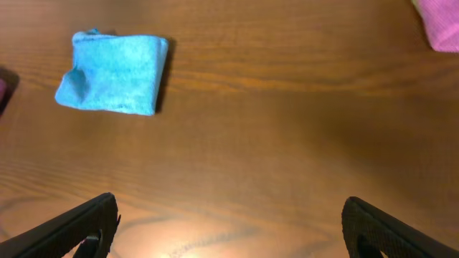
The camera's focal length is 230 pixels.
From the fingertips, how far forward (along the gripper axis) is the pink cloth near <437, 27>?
22.8 cm

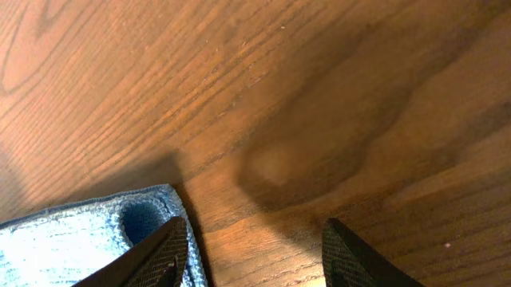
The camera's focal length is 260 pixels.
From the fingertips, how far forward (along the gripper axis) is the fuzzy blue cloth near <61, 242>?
5.7 cm

